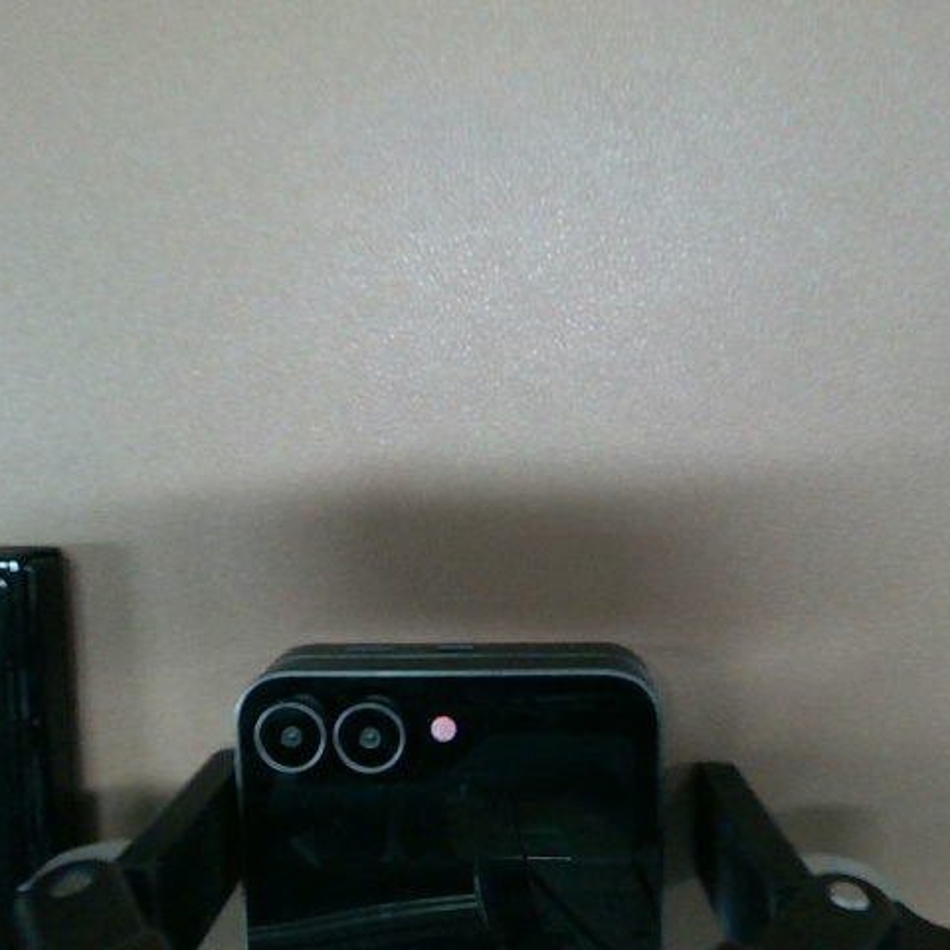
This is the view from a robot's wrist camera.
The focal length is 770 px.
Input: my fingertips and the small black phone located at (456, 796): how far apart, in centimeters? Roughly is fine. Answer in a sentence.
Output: The straight-line distance between the gripper tips and the small black phone located at (456, 796) is 4 centimeters.
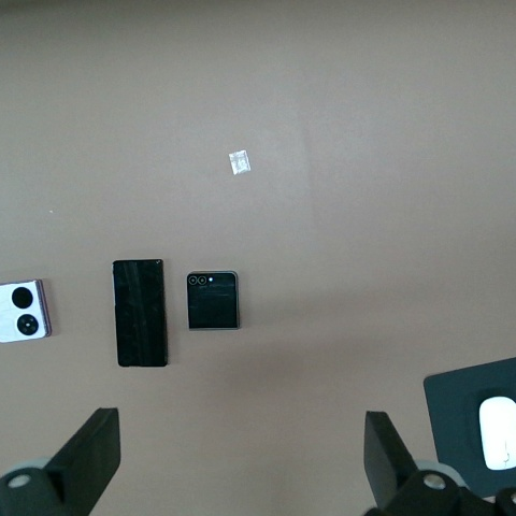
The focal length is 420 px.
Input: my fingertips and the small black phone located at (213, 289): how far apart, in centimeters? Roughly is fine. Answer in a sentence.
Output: The straight-line distance between the gripper tips and the small black phone located at (213, 289) is 44 centimeters.
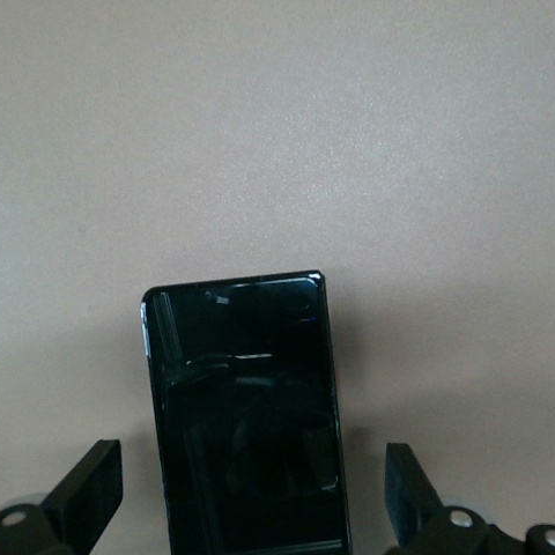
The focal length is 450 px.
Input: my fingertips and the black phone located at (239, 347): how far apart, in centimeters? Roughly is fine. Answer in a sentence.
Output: The straight-line distance between the gripper tips and the black phone located at (239, 347) is 4 centimeters.
